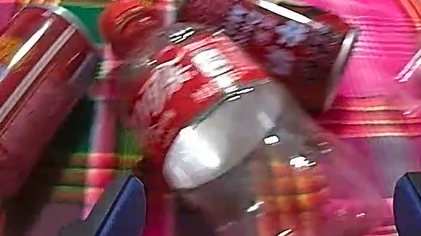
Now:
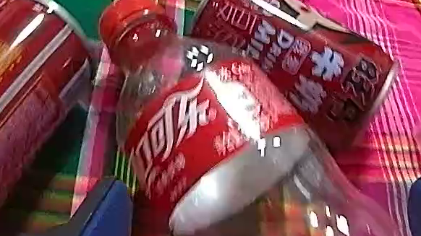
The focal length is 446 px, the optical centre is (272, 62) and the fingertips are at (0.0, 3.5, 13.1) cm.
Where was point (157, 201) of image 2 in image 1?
[154, 153]
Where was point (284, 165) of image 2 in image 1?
[267, 123]
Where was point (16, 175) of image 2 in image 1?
[39, 149]
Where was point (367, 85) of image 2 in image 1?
[329, 46]
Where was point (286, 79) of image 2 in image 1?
[258, 49]
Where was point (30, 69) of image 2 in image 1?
[44, 60]
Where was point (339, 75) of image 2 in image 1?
[303, 41]
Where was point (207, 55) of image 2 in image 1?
[186, 33]
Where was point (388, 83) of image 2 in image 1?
[348, 45]
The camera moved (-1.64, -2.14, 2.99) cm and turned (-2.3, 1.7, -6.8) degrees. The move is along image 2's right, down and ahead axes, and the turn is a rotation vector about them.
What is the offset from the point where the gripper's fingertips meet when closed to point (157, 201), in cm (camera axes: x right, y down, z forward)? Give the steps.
Match in image 1: (154, 153)
Lens distortion: significant, but it mostly cancels in the depth
With the camera's turn undone = (154, 153) rotated by (2.3, -1.7, 6.8) degrees = (132, 120)
Parallax in y = 120 - 201 = -81 px
Pixels from centre = 120 - 62 = 58 px
Depth = (focal length × move down - pixels from centre × move ahead) / parallax = (446 × (-2.14) - 58 × 2.99) / (-81) = (-954.44 - 173.42) / (-81) = -1127.86 / (-81) = 13.9 cm
Right of the camera ≈ -3.8 cm
Down from the camera ≈ 4.6 cm
Offset = (right, down, depth) - fingertips = (-3.8, 4.6, 13.9) - (0.0, 3.5, 13.1) = (-3.8, 1.1, 0.8) cm
Would closing now pinch that exact spot? maybe
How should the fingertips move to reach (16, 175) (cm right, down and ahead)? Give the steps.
Match in image 1: (39, 149)
Lens distortion: too large to triangulate
Depth ≈ 12.7 cm
Right of the camera ≈ -8.5 cm
Down from the camera ≈ 3.7 cm
Offset = (right, down, depth) - fingertips = (-8.5, 3.7, 12.7) - (0.0, 3.5, 13.1) = (-8.5, 0.2, -0.4) cm
Would closing now pinch that exact spot? no
